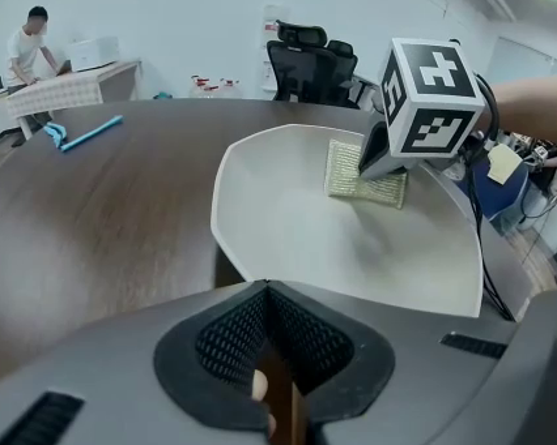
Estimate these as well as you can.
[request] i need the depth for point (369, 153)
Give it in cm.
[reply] Approximately 26.6 cm.
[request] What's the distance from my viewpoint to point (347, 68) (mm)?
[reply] Approximately 1997 mm.
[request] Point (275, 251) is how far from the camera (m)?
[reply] Approximately 0.244 m.
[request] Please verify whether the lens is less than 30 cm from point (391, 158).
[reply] Yes.
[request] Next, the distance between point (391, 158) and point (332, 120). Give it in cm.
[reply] Approximately 45.2 cm.
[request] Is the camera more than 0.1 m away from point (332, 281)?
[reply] Yes.
